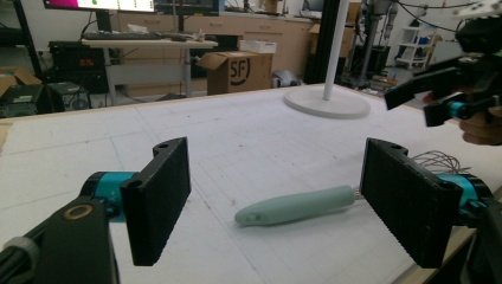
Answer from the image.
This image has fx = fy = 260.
how long is the pale green handle
Answer in a sentence.
The real-world length of the pale green handle comes to approximately 5.0 inches.
How much jaw opening does the pale green handle require? Answer in a sentence.
The physical width of the pale green handle comes out to 0.9 inches.
How far away does the pale green handle sit from the point where this was shot? Answer in a sentence.
The pale green handle sits 9.7 inches from the camera.
